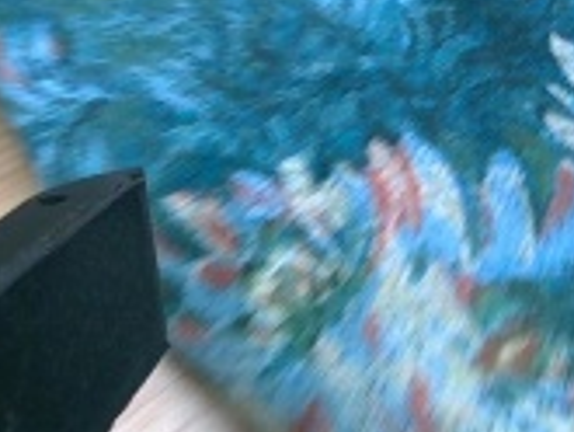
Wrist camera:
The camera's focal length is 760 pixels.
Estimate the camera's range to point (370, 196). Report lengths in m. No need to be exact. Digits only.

0.15

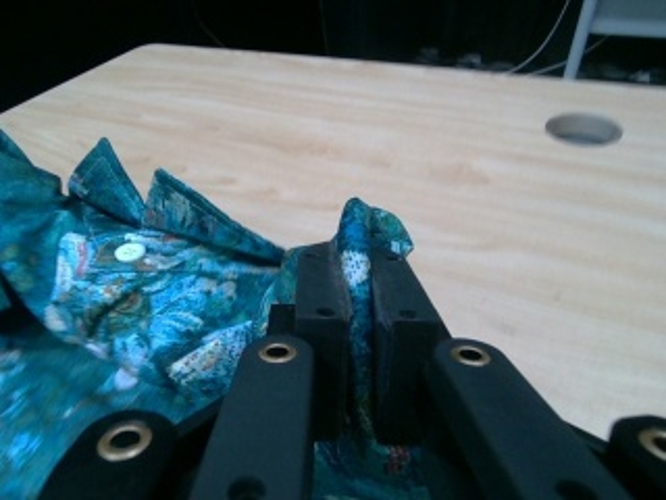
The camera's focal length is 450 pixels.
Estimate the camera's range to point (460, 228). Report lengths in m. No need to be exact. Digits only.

0.27

